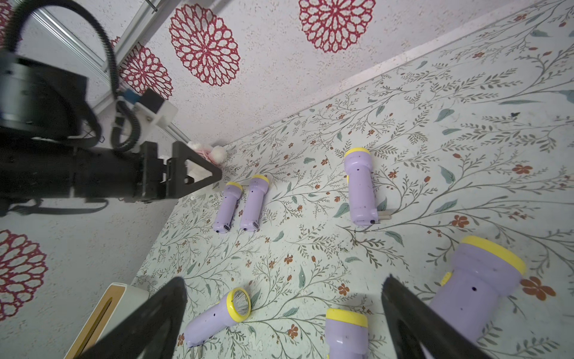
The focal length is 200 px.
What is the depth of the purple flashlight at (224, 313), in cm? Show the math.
True size ≈ 12.4 cm
Opposite edges: (185, 341), (249, 297)
Size in pixels = √((249 - 185)² + (341 - 297)²) = 78 px
Depth = focal length · true size / size in pixels = 200 · 12.4 / 78 = 31.8 cm
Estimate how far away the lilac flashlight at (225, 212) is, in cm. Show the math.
True size ≈ 12.2 cm
Opposite edges: (219, 232), (235, 182)
Size in pixels = √((235 - 219)² + (232 - 182)²) = 52 px
Depth = focal length · true size / size in pixels = 200 · 12.2 / 52 = 46.9 cm
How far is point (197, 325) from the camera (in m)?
0.33
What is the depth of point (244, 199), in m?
0.53
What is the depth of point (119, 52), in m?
0.62
